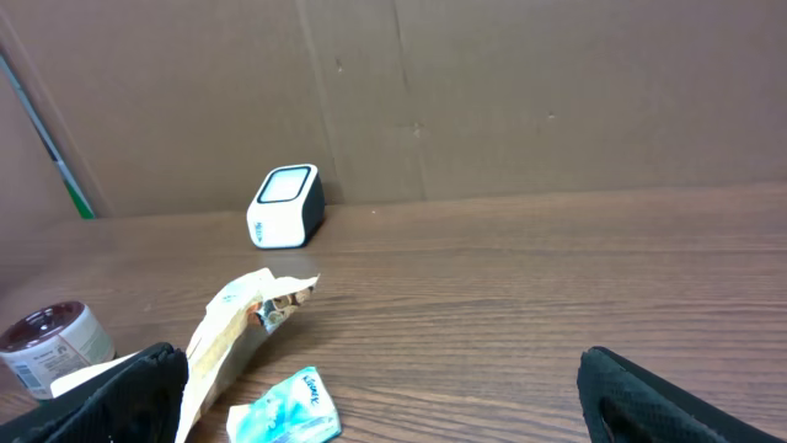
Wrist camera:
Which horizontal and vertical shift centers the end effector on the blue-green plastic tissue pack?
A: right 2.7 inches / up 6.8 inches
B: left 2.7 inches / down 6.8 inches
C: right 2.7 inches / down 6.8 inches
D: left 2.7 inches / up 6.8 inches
B: left 2.7 inches / down 6.8 inches
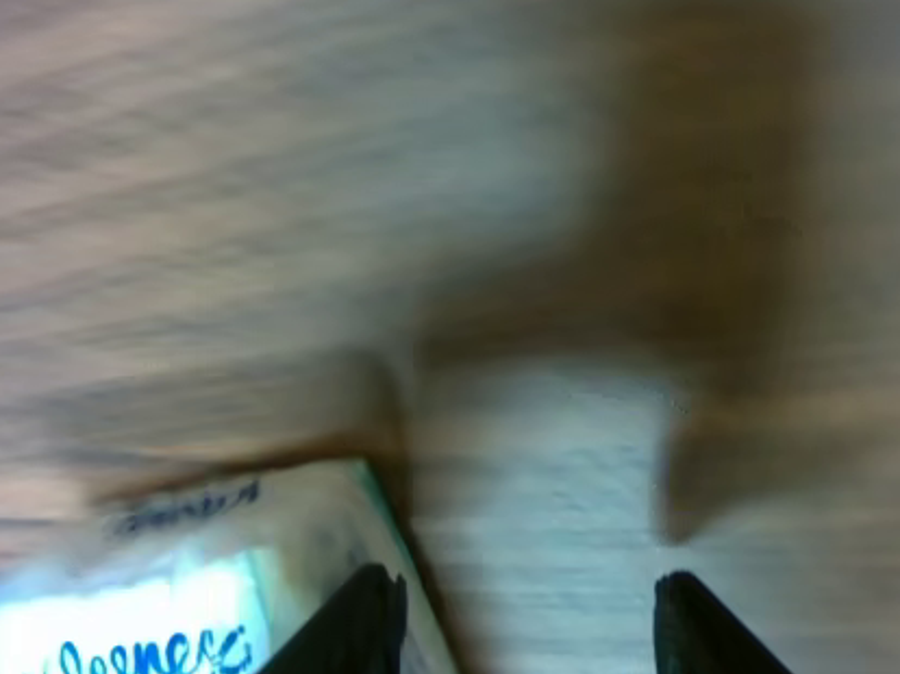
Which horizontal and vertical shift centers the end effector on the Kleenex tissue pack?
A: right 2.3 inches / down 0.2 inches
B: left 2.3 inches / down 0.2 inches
B: left 2.3 inches / down 0.2 inches
